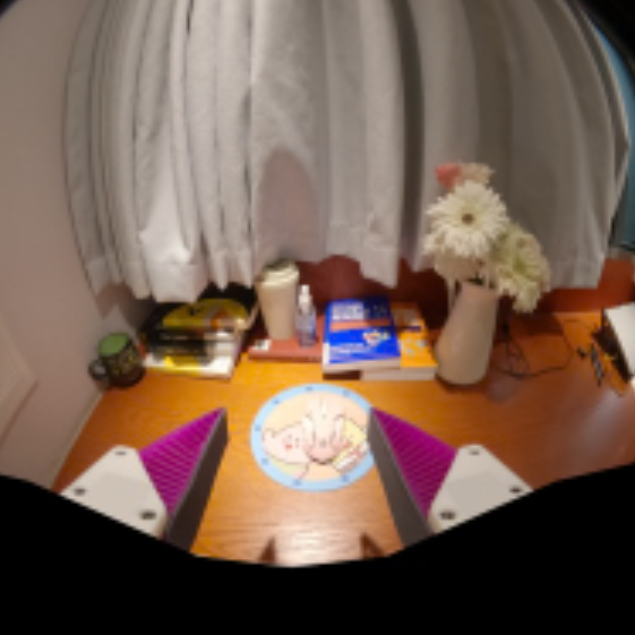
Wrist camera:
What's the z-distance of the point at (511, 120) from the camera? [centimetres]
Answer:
40.7 centimetres.
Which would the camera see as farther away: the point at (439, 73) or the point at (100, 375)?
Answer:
The point at (100, 375).
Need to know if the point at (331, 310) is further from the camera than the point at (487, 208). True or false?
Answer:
True.
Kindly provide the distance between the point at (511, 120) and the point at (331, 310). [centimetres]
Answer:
60.7 centimetres.
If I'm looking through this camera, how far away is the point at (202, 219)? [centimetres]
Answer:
42.4 centimetres.
